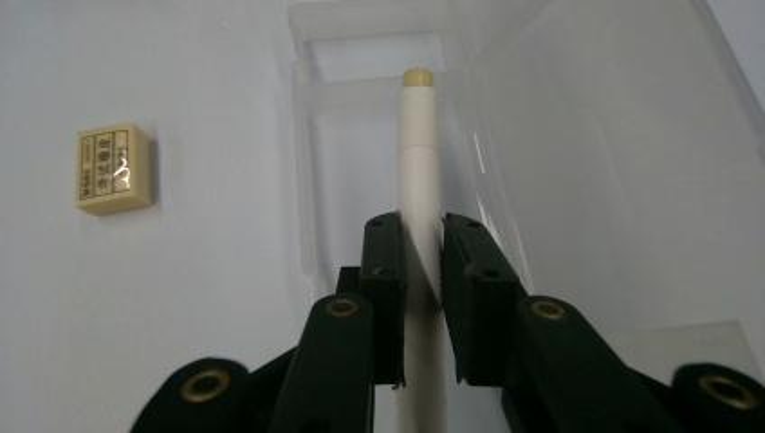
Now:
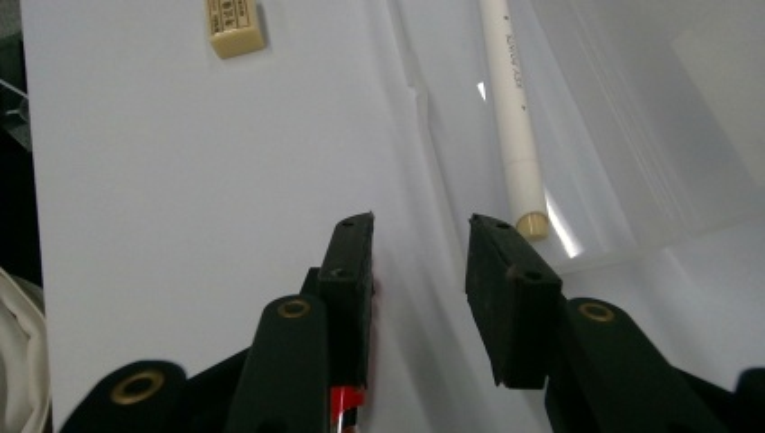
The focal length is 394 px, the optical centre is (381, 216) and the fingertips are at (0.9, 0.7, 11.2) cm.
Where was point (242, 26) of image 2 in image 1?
[118, 190]
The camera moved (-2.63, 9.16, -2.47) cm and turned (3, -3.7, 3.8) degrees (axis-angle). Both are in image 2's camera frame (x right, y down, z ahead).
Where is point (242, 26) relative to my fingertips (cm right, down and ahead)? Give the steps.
In image 1: (118, 190)
Lens distortion: small
With the camera's turn undone = (118, 190) rotated by (-3, 3.7, -3.8) degrees = (153, 227)
Disparity in y = 227 - 26 = 201 px
Pixels from centre = 227 - 216 = 11 px
Depth = (focal length * move down - pixels from centre * move ahead) / disparity = (394 * 9.16 - 11 * (-2.47)) / 201 = (3609.04 - (-27.17)) / 201 = 3636.21 / 201 = 18.1 cm
Right of the camera = (x - centre x) * depth / focal length = (242 - 381) * 18.1 / 394 = -6.4 cm
Down from the camera = (y - centre y) * depth / focal length = (26 - 216) * 18.1 / 394 = -8.7 cm
Offset = (right, down, depth) - fingertips = (-6.4, -8.7, 18.1) - (0.9, 0.7, 11.2) = (-7.3, -9.4, 6.9) cm
Would closing now pinch that exact spot? no
